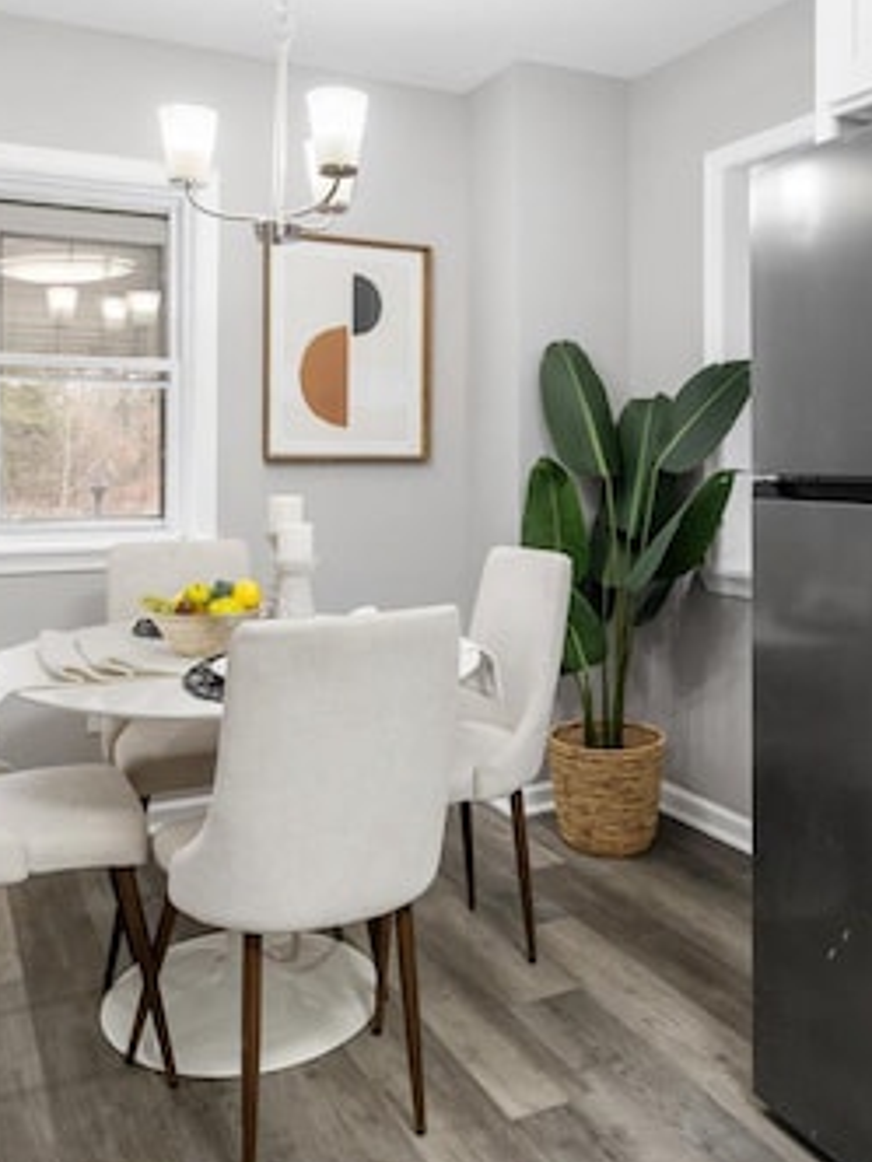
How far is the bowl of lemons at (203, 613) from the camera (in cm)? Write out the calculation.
Edges: (147, 621), (259, 585)
Actual size ~ 25.6 cm
Size in pixels = sqrt((259 - 147)**2 + (621 - 585)**2) = 118 px
Focal length ~ 1110 px
Distance from the camera = focal length * actual size / size in pixels = 1110 * 25.6 / 118 = 240.8 cm
